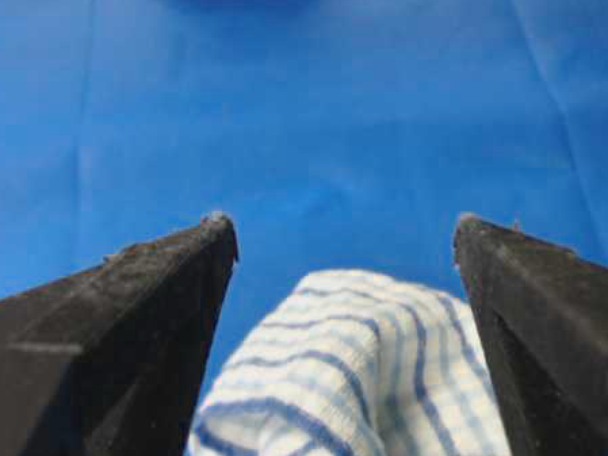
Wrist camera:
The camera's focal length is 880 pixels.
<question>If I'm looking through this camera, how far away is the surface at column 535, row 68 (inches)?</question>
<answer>22.3 in.</answer>
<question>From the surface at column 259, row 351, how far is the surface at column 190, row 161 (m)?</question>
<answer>0.167 m.</answer>
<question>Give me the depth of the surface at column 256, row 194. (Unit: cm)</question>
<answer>50.2 cm.</answer>
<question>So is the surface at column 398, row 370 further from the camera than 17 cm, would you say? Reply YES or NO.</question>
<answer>YES.</answer>
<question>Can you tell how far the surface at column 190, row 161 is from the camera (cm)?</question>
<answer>52.2 cm.</answer>
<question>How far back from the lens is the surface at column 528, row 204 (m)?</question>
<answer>0.488 m.</answer>
